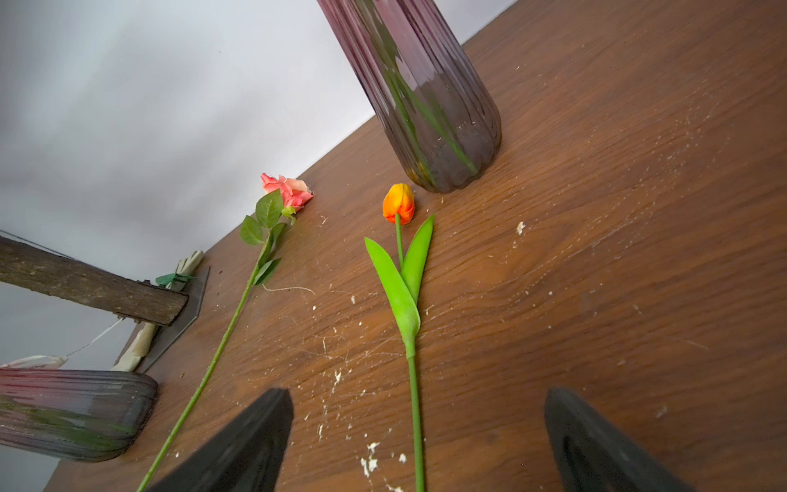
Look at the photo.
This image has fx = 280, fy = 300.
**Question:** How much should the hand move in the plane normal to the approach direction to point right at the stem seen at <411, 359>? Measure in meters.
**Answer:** 0.001 left, 0.071 down

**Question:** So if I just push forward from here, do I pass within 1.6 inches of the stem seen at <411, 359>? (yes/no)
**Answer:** no

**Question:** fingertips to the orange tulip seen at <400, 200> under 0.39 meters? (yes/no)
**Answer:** yes

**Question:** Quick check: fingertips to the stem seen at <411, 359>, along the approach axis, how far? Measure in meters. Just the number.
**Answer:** 0.085

